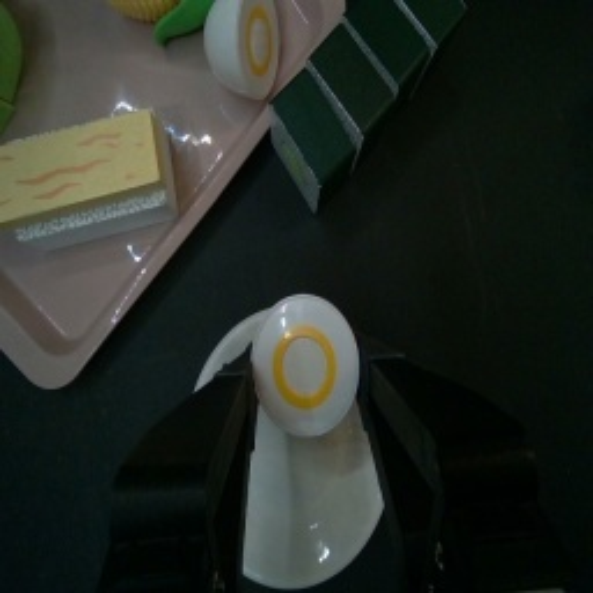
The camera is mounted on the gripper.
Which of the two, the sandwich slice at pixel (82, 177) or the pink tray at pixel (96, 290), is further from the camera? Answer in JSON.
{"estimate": "pink tray"}

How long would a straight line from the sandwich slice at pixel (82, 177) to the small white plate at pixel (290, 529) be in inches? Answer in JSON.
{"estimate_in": 6}

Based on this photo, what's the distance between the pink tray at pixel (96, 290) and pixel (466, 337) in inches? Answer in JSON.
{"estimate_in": 7}

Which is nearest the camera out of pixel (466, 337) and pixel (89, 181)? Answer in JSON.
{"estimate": "pixel (89, 181)"}

